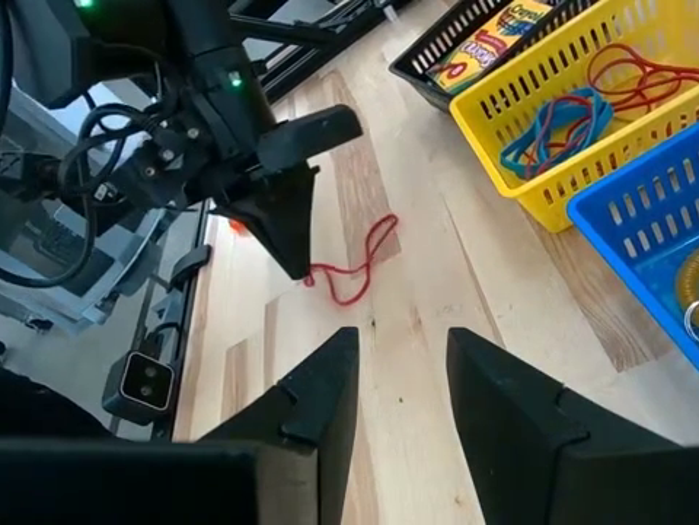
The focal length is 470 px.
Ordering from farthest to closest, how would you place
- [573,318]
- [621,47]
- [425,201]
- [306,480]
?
[425,201]
[621,47]
[573,318]
[306,480]

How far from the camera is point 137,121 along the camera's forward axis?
0.935 ft

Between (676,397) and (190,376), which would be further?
(190,376)

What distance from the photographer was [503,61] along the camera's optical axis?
1.054ft

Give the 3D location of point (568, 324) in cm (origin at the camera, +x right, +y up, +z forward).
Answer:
(11.5, -3.3, 24.5)

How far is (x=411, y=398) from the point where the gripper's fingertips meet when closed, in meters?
0.179

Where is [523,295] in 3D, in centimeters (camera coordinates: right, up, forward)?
(10.1, -1.9, 27.1)

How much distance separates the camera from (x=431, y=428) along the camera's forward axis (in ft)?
0.845

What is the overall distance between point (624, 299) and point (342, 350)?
0.202 metres

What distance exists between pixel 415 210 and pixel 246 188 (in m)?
0.132

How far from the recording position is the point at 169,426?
15.52 inches

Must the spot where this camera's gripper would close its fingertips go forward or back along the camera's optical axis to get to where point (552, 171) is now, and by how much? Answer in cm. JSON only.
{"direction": "forward", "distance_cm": 12.4}

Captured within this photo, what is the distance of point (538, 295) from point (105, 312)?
1672mm

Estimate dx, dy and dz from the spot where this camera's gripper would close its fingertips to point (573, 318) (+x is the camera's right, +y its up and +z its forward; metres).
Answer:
(0.105, -0.010, 0.137)

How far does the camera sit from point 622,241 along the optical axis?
22.9cm

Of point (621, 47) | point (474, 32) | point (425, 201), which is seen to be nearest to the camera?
point (621, 47)

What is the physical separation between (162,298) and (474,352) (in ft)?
1.637

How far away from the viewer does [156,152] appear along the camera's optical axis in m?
0.276

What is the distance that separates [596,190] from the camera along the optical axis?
21.1 cm

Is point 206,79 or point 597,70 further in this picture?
point 597,70

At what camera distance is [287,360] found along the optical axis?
35.8 centimetres

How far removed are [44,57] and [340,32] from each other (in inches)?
18.25

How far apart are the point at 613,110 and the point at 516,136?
2.45 inches

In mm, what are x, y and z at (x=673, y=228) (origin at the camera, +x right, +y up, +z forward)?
(159, 17, 227)

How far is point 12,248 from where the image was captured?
1.494 m

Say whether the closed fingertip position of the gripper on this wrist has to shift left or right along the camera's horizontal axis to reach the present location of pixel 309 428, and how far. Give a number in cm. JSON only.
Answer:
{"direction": "left", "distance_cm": 1.8}

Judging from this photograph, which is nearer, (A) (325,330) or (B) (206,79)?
(B) (206,79)
